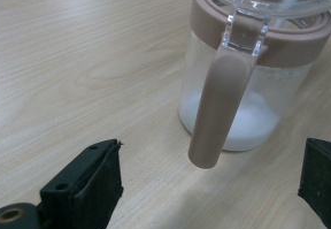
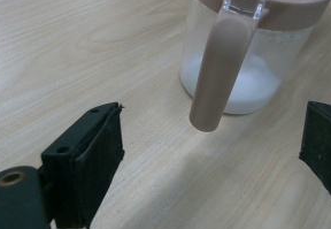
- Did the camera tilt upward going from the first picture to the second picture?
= no
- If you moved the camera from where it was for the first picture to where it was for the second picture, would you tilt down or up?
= down
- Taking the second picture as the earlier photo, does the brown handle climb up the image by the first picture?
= no
